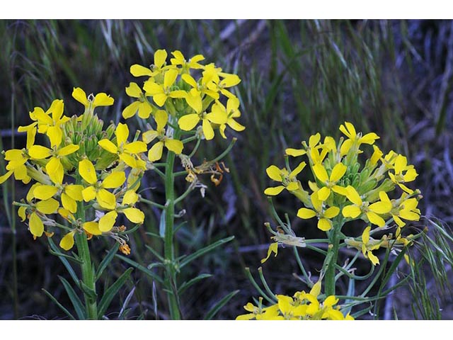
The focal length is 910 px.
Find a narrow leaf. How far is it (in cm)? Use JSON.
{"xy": [204, 251], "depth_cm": 38.6}
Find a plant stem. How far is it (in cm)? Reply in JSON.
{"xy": [170, 236], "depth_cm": 38.5}
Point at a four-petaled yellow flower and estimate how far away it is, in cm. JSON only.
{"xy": [161, 137], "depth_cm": 37.1}
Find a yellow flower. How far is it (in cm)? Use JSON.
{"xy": [54, 155], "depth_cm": 33.6}
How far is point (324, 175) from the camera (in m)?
0.345
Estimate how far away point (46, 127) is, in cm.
33.7
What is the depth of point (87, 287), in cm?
34.8
